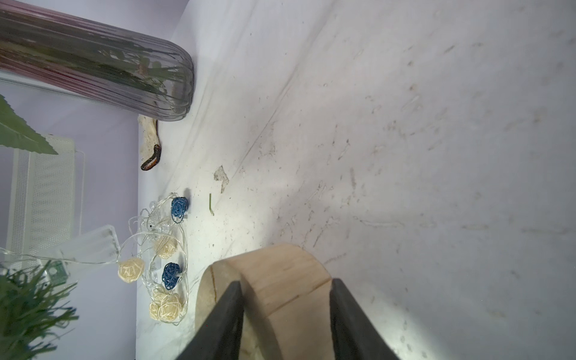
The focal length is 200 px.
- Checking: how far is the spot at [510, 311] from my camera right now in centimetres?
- About 7.0 centimeters.
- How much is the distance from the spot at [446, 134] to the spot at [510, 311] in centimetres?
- Somewhere around 6.2 centimeters.
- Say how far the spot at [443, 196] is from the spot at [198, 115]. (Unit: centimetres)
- Looks like 27.8 centimeters.
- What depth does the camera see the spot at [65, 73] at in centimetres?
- Depth: 22.2 centimeters.
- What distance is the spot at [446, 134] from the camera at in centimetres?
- That's 8.4 centimeters.
